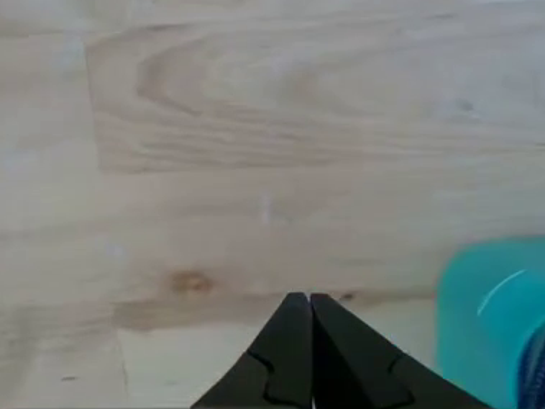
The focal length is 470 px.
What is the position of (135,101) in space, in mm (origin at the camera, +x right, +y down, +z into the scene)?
(-47, -35, 161)

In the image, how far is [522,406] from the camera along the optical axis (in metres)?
0.164

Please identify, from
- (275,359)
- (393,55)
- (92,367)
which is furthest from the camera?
(92,367)

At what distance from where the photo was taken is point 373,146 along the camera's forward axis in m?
0.160

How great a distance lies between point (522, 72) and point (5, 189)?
18.4cm

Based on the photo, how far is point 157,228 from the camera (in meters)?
0.169

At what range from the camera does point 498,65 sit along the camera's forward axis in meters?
0.153

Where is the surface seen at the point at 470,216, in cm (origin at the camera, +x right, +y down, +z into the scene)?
(6.9, 0.4, 16.2)

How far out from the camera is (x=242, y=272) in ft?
0.559

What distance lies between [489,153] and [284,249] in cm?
7.7

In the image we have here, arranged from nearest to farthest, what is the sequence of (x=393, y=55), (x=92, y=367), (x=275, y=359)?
(x=275, y=359), (x=393, y=55), (x=92, y=367)

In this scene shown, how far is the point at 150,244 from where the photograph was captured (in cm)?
17.0

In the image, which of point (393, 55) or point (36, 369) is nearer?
point (393, 55)

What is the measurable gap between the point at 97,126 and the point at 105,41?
0.094 feet

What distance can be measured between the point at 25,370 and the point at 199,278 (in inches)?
3.31

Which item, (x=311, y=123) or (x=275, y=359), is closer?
(x=275, y=359)

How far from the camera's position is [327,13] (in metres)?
0.153

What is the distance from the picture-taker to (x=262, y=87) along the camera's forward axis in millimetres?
158

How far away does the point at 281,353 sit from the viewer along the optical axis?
7.4cm

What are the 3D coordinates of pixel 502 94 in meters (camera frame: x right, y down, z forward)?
(0.075, -0.036, 0.154)

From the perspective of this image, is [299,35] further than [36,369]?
No

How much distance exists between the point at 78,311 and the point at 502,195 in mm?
161

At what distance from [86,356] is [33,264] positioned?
42 millimetres
